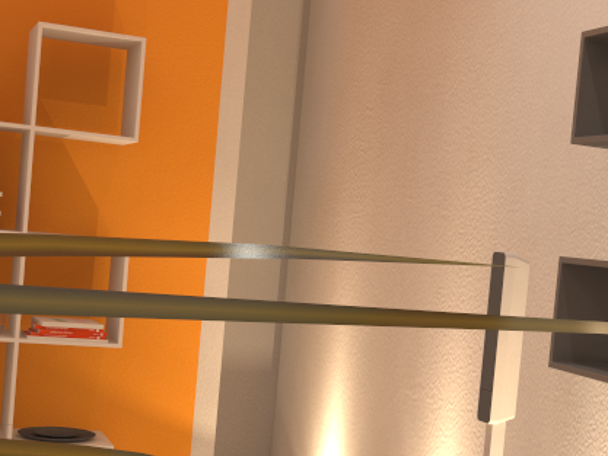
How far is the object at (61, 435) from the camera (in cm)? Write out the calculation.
Opposite edges: (17, 432), (94, 436)
Real span ~ 30.3 cm
Span in the image = sqrt((94 - 17)**2 + (436 - 432)**2) = 77 px
Focal length ~ 1290 px
Depth = focal length * real span / span in the image = 1290 * 30.3 / 77 = 507.6 cm
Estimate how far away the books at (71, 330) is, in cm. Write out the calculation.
Opposite edges: (29, 329), (105, 332)
Real span ~ 30.0 cm
Span in the image = sqrt((105 - 29)**2 + (332 - 329)**2) = 76 px
Depth = focal length * real span / span in the image = 1290 * 30.0 / 76 = 509.2 cm
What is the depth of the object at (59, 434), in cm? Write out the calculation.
Opposite edges: (26, 430), (85, 433)
Real span ~ 23.6 cm
Span in the image = sqrt((85 - 26)**2 + (433 - 430)**2) = 59 px
Depth = focal length * real span / span in the image = 1290 * 23.6 / 59 = 516.0 cm
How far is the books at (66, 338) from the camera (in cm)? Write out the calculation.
Opposite edges: (25, 339), (108, 340)
Real span ~ 32.3 cm
Span in the image = sqrt((108 - 25)**2 + (340 - 339)**2) = 83 px
Depth = focal length * real span / span in the image = 1290 * 32.3 / 83 = 502.0 cm
